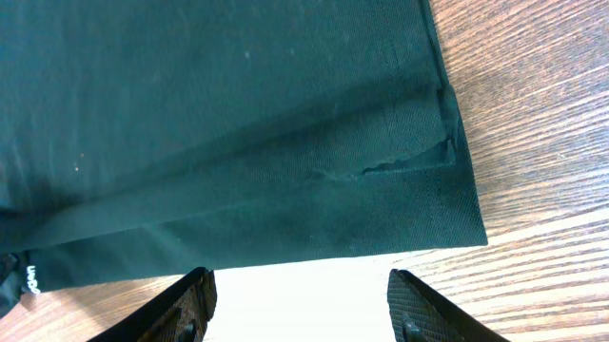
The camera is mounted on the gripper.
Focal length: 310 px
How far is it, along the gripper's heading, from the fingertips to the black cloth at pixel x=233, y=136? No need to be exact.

About 0.11 m along the axis.

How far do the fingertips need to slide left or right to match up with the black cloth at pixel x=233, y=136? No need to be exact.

0.04 m left, approximately.

